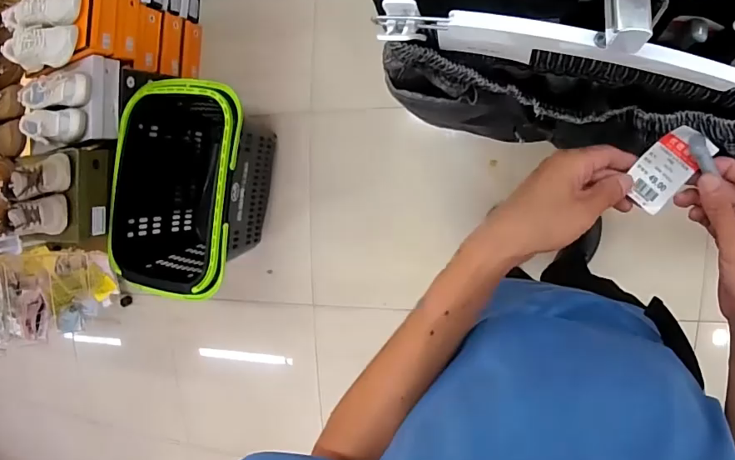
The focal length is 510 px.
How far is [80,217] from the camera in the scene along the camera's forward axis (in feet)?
3.79

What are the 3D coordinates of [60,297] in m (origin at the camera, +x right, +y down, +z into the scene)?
(-1.080, 0.195, 1.542)

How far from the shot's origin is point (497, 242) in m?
0.38

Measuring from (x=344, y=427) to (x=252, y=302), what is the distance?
4.471 ft

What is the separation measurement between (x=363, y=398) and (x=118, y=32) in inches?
52.12

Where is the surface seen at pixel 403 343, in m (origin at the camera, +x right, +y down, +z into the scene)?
(0.028, 0.089, 0.395)

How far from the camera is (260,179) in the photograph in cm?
147.9

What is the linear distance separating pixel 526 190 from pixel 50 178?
1166 millimetres

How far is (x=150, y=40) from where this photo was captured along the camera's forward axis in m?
1.45

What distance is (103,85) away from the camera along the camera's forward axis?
1263 millimetres

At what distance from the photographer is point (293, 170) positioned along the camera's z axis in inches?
64.15

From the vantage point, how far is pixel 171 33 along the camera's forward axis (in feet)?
5.05

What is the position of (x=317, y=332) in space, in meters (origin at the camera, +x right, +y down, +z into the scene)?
(-0.166, 0.329, 1.647)

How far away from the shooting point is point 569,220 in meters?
0.38

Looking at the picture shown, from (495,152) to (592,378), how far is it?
1.16 metres

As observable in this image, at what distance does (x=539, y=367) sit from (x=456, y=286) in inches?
3.59

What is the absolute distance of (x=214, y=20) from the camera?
5.919 feet
